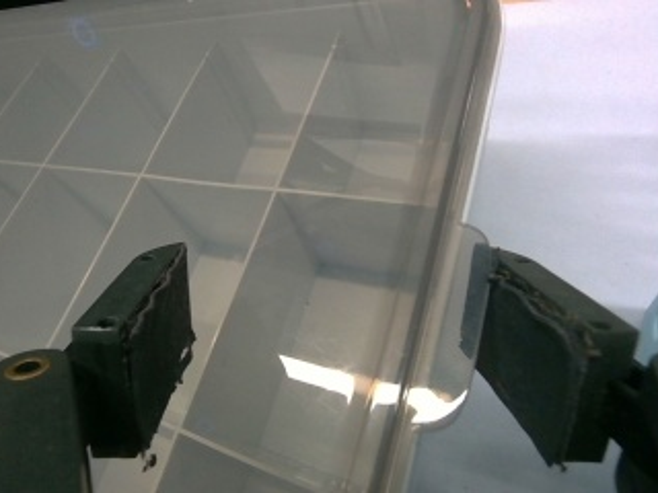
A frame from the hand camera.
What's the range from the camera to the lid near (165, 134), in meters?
0.182 m.
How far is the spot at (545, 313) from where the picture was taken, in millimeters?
77 mm.
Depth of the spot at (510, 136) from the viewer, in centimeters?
20.3 cm.
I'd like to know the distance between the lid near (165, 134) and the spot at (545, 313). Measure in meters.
0.159 m.
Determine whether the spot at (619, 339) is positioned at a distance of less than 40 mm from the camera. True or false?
False.
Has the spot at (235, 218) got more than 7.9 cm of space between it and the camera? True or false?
True.
